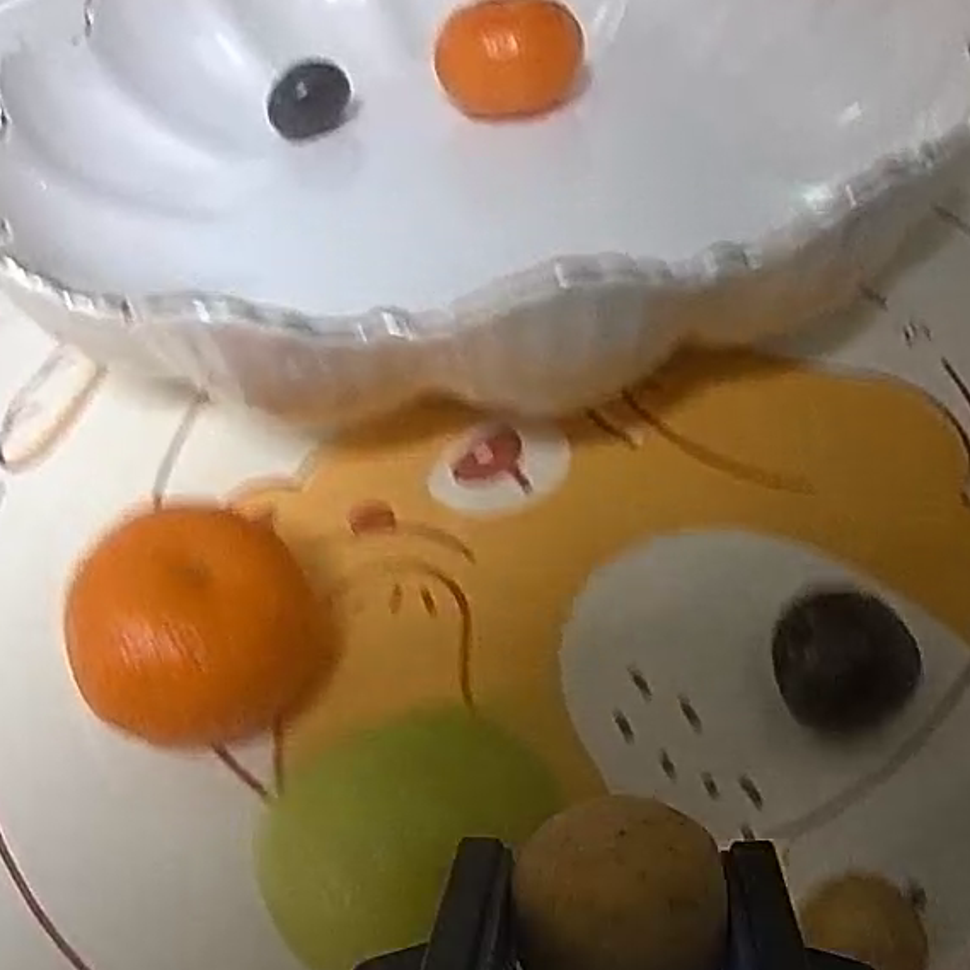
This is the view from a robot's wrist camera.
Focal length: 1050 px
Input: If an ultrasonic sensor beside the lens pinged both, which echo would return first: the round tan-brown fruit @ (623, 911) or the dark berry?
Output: the round tan-brown fruit
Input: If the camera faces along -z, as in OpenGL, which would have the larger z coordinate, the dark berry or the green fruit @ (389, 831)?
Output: the green fruit
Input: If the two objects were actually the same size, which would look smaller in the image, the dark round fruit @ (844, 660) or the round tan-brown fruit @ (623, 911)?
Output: the dark round fruit
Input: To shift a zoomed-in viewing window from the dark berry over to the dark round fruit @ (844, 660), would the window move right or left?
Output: right
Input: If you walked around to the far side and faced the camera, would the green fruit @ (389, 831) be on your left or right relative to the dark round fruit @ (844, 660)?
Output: right
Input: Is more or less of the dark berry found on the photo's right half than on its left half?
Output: less
